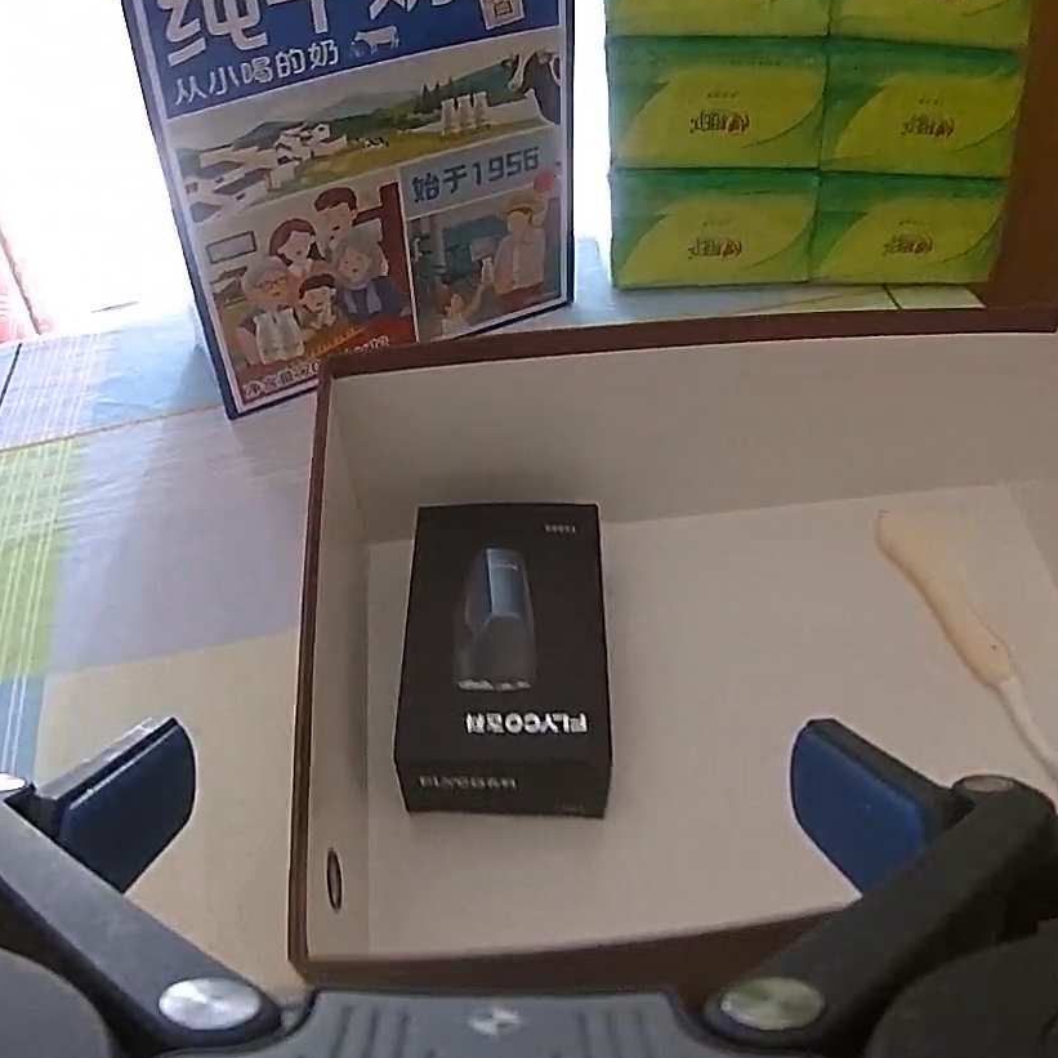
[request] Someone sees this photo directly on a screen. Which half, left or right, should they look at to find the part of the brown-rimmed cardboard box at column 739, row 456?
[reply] Right.
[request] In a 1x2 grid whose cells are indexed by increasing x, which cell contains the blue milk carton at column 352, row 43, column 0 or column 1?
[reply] Column 0.
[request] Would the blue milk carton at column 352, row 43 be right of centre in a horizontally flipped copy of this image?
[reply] Yes.
